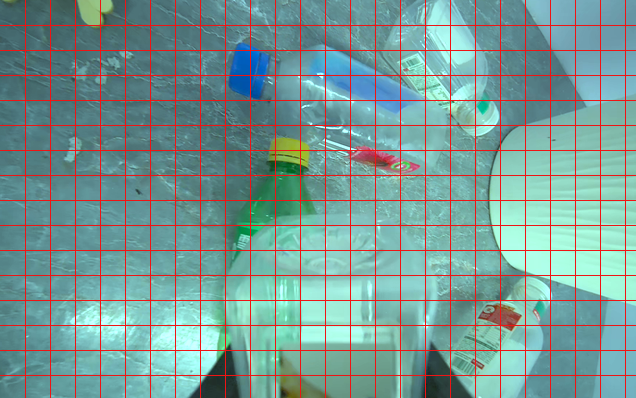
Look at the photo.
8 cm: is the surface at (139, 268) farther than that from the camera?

yes

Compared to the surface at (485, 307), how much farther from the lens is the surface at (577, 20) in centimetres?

about 6.6 cm

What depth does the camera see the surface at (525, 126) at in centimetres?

about 35.0 cm

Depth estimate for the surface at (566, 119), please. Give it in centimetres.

about 30.2 cm

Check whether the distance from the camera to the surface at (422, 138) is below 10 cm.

no

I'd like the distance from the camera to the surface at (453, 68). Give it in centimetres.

about 23.1 cm

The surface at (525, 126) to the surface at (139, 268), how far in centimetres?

about 48.9 cm

